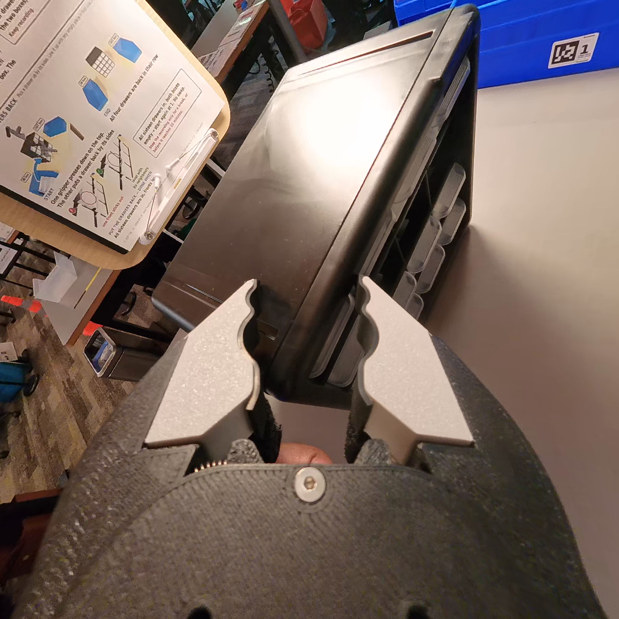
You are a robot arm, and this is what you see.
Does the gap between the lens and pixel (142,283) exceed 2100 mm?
Nope.

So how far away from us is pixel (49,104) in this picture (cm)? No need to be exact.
Close to 31 cm.

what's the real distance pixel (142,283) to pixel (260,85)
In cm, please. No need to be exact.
Around 272 cm.

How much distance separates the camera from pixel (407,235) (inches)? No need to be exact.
I'd say 9 in.

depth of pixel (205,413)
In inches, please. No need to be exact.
The camera is 3 in from pixel (205,413).

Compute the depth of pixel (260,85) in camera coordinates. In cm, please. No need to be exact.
The camera is 290 cm from pixel (260,85).

